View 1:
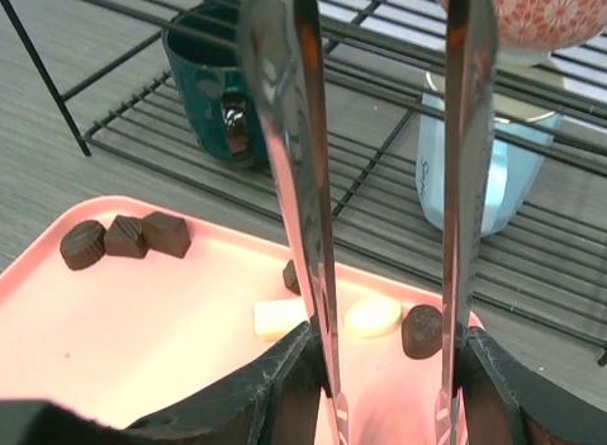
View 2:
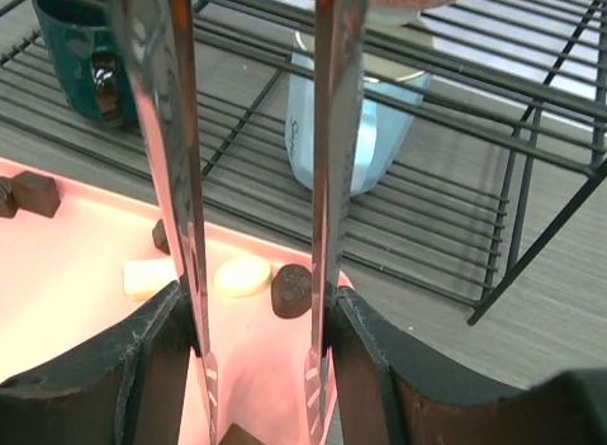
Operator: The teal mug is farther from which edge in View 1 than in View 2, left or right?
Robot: left
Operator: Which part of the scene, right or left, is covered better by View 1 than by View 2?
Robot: left
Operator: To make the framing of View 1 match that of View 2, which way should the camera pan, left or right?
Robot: right
